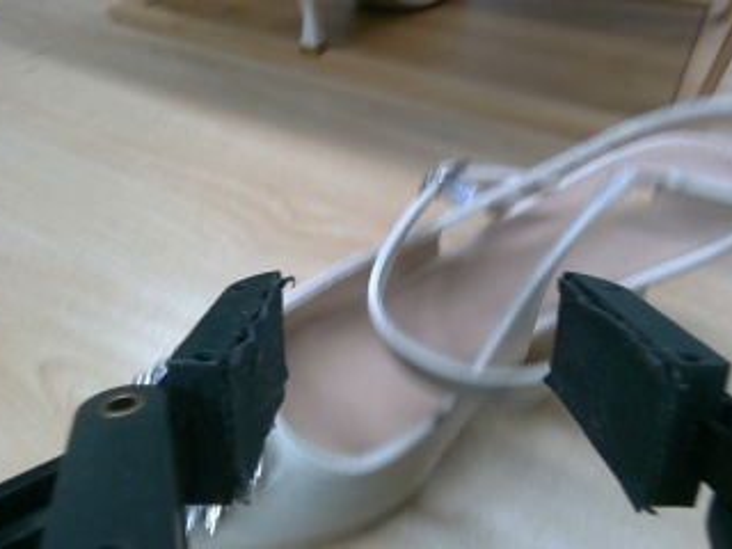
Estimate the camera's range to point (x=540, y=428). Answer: 174 millimetres.
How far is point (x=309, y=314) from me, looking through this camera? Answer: 196 millimetres.
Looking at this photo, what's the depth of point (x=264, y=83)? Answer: 345 millimetres.
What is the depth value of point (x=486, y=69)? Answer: 329 millimetres.
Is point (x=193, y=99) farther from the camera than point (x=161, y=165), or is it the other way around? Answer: Point (x=193, y=99).
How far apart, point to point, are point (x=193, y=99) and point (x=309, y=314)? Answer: 216 millimetres.
